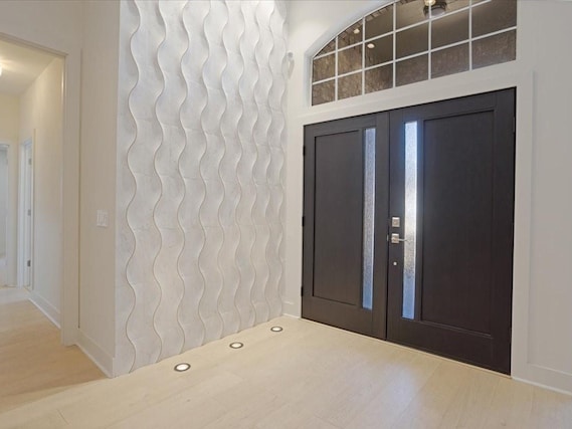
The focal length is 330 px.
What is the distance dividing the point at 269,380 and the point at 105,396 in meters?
1.10

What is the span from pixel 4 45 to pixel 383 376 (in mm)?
4825

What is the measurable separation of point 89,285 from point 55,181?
1.64m

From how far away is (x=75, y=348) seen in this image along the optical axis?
289cm

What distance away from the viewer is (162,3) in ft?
8.48

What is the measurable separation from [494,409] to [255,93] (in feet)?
10.7

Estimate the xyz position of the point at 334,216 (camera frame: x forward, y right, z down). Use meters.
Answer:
(3.48, 0.51, 0.02)

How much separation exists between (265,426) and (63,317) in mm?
2210

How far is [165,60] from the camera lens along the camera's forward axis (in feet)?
8.60

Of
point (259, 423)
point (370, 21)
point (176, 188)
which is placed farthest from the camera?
point (370, 21)

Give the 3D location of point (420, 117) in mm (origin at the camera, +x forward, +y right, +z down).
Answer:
(2898, 1192, -864)

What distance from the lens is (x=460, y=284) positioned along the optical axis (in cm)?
272

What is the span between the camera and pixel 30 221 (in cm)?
462

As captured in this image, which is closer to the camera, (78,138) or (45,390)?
(45,390)

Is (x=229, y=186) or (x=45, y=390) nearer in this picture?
(x=45, y=390)

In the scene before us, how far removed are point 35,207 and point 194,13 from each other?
3336mm

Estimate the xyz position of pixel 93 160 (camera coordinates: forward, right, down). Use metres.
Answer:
(2.71, -1.61, -0.46)

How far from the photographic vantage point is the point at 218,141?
120 inches

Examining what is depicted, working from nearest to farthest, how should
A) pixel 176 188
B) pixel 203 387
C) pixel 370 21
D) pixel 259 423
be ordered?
pixel 259 423
pixel 203 387
pixel 176 188
pixel 370 21

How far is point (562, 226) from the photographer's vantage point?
2311 millimetres

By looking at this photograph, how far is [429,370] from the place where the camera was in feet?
8.37

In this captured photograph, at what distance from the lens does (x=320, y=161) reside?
3.58 meters

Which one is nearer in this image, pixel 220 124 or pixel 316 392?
pixel 316 392
